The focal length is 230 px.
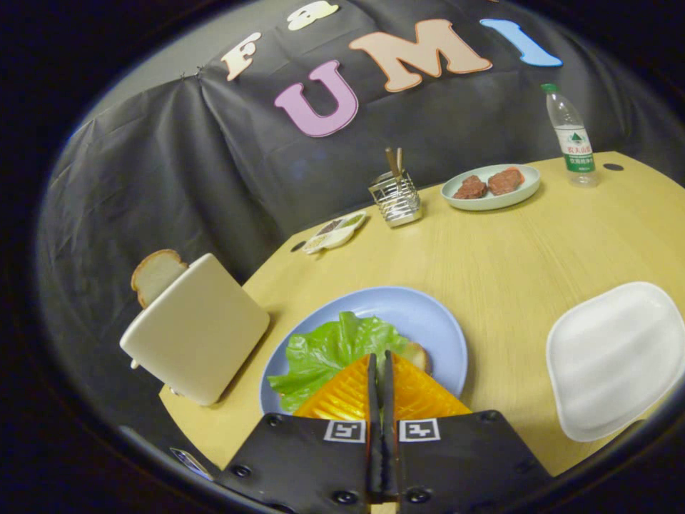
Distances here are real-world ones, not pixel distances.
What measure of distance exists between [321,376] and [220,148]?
1.115 meters

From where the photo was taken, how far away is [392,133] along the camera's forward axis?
658 millimetres

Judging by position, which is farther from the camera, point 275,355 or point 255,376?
point 255,376

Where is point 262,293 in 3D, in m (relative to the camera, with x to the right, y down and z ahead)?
(-0.196, 0.096, 0.535)

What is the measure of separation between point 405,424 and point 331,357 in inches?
5.16

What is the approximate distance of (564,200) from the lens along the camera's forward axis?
246mm

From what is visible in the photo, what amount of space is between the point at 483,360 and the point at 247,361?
0.335 m

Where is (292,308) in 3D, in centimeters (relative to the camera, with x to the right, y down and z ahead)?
(-9.0, 10.3, 40.1)

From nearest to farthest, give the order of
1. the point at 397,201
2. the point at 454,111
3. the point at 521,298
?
the point at 521,298
the point at 397,201
the point at 454,111

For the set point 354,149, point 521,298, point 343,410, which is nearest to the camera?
point 343,410

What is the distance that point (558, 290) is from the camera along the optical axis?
0.153m

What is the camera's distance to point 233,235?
92.7 centimetres

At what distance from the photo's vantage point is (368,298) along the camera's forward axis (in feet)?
0.911

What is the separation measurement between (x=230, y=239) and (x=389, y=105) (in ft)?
2.734

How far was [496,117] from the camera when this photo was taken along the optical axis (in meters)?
0.463

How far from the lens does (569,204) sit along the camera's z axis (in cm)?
23.2

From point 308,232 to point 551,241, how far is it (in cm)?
74.9

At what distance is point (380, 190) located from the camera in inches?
18.38

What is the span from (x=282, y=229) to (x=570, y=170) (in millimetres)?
1056

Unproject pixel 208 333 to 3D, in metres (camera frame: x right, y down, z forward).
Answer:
(-0.197, 0.118, 0.279)

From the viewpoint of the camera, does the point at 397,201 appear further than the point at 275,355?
Yes

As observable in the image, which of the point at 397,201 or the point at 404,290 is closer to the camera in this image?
the point at 404,290

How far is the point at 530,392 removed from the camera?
99mm
